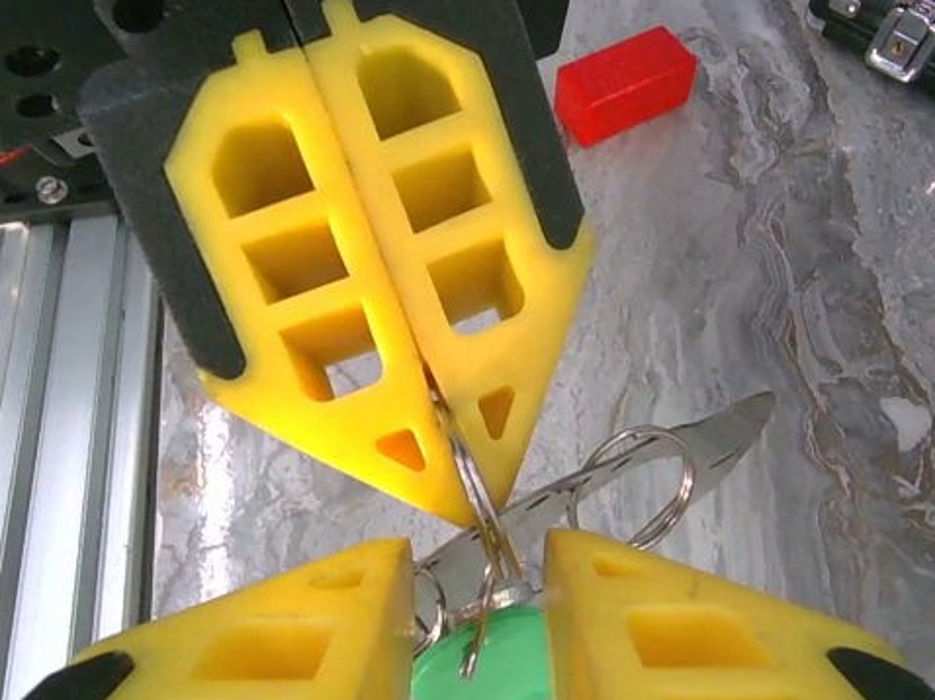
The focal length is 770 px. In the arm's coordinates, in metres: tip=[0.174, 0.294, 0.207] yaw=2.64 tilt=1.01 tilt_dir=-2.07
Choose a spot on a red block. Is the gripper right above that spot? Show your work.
Red block: pixel (632, 81)
Spot straight below the gripper: (483, 693)
Gap right in the picture ≈ 0.072 m
Gap up in the picture ≈ 0.245 m
Picture right, in the arm's axes = (cos(yaw), sin(yaw)) = (cos(2.64), sin(2.64)) = (-0.877, 0.481)
Picture up, in the arm's axes = (-sin(yaw), cos(yaw)) = (-0.481, -0.877)
Move = gap right · picture right + gap up · picture up = 0.072 · (-0.877, 0.481) + 0.245 · (-0.481, -0.877) = (-0.181, -0.180) m
Goal = tip + move = (0.174, 0.294) + (-0.181, -0.180) = (-0.007, 0.114) m
Length of the move = √((-0.181)² + (-0.180)²) = 0.255 m
Lined up (within 0.02 m)? 0.255 ≥ 0.02, so no
